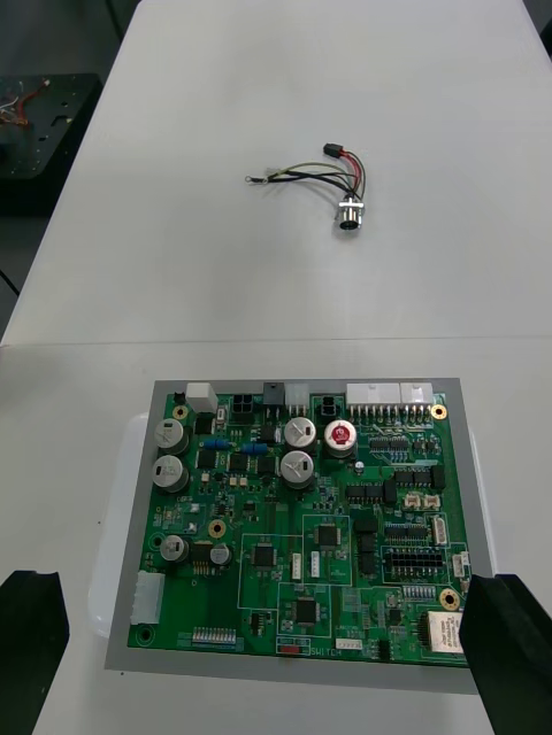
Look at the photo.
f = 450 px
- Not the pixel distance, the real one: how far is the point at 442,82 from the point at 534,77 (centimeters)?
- 13.0 centimeters
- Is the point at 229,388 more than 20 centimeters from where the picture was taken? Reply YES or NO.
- YES
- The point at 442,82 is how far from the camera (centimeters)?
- 67.8 centimeters
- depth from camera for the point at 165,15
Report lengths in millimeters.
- 903 millimeters
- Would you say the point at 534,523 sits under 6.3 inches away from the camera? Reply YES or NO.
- NO
